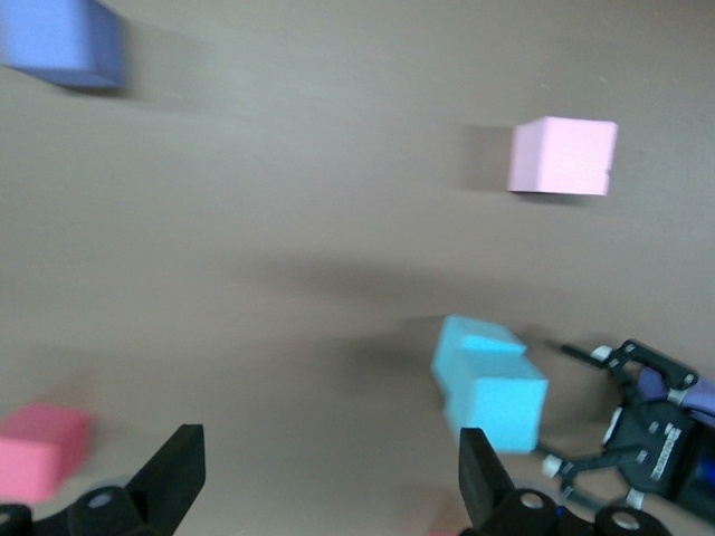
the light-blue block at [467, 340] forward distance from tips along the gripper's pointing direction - 9 in
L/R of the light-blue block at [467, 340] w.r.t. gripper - Right
